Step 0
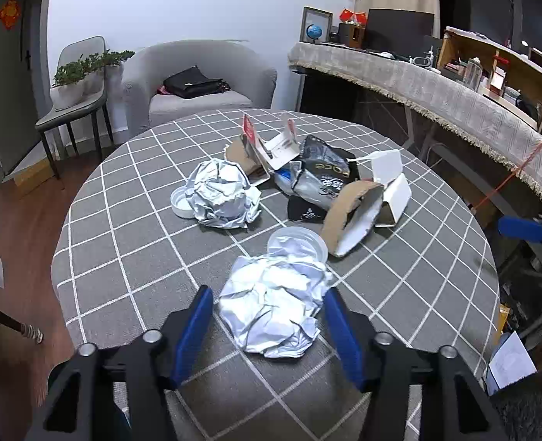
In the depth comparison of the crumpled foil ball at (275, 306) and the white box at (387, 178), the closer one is the crumpled foil ball.
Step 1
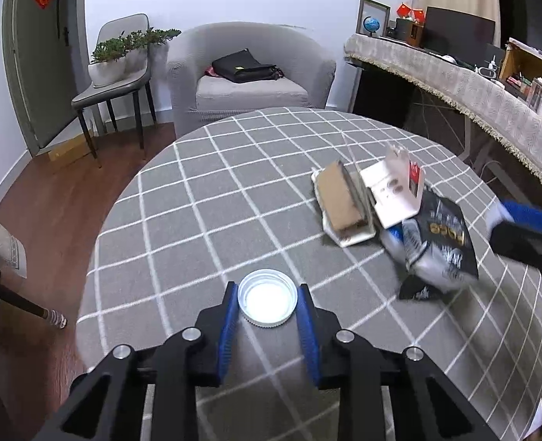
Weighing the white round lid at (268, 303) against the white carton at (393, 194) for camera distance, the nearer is the white round lid.
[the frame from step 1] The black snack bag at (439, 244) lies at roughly 12.3 cm from the camera.
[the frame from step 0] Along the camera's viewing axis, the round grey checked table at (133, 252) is 14.9 cm out.
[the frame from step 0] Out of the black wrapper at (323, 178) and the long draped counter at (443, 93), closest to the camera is the black wrapper.
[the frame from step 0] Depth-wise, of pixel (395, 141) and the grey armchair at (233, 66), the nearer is the grey armchair at (233, 66).
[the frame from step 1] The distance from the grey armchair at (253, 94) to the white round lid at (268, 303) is 95.8 cm.
